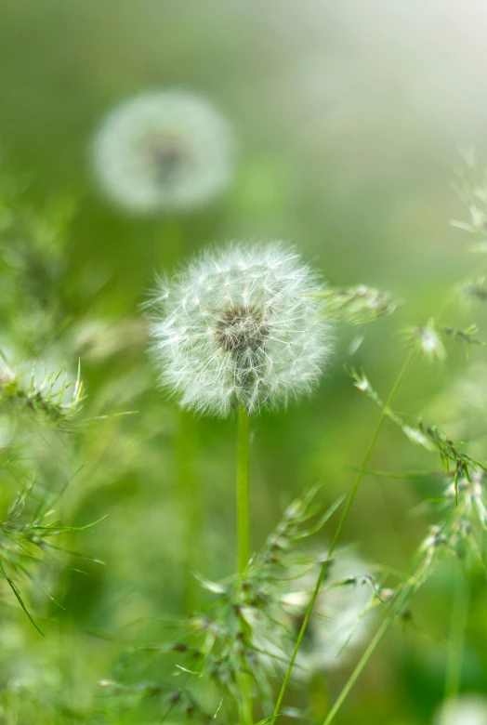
Can you estimate how wide the seed head center at (242, 330) actually is? Use a full sentence.

The seed head center at (242, 330) is approximately 1.3 centimetres in width.

If I'm looking through this camera, how far away is the white dandelion puff at (241, 330)? Use a full sentence.

The white dandelion puff at (241, 330) sits 28.0 centimetres from the camera.

For a 2 centimetres opening, is the white dandelion puff at (241, 330) narrow enough? Yes or no?

No.

camera to the seed head center at (242, 330) distance pls
Use a full sentence.

Along the camera's viewing axis, the seed head center at (242, 330) is 28.0 centimetres out.

